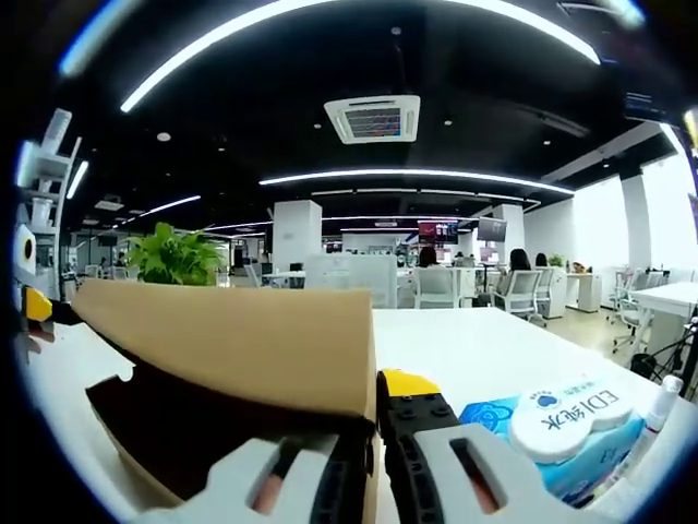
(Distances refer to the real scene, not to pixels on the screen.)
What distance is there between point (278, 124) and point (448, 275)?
8.851 feet

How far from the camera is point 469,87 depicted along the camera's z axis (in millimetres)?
1609

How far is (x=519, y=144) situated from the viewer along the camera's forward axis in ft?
8.091

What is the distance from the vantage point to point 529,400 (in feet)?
0.350

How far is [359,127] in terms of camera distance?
2254 mm

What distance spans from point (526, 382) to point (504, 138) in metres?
3.293

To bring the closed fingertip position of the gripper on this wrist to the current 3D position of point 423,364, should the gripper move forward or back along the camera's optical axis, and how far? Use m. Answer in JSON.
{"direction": "forward", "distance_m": 0.309}

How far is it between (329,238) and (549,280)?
13.287 ft

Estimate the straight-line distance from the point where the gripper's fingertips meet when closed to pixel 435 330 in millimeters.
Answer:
584

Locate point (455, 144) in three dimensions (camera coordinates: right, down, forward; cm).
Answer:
(125.7, -173.2, 277.1)

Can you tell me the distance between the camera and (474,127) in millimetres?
2279

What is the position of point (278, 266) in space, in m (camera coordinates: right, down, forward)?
(-1.875, 0.010, 4.642)

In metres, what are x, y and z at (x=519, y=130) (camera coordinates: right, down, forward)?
(2.011, -1.791, 2.131)

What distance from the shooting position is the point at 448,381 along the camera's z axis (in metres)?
0.355

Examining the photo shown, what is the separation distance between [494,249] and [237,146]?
4.140 meters

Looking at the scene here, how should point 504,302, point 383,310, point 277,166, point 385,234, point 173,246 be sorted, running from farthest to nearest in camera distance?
point 385,234, point 277,166, point 504,302, point 383,310, point 173,246

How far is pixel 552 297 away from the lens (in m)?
2.888

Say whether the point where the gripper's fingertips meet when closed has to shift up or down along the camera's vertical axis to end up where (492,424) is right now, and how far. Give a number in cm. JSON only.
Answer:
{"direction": "down", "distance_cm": 4.7}

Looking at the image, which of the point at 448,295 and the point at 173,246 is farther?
the point at 448,295

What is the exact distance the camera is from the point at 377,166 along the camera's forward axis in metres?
3.546

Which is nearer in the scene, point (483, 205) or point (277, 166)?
point (277, 166)

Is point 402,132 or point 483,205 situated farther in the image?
point 483,205

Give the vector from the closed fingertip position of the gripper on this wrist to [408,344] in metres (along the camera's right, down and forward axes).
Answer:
(0.095, 0.143, 0.429)

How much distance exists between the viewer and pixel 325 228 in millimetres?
4637

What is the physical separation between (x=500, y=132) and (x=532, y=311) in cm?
233.9

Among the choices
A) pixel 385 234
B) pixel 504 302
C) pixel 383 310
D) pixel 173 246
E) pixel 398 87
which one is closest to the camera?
pixel 173 246

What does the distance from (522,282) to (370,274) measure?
6.710ft
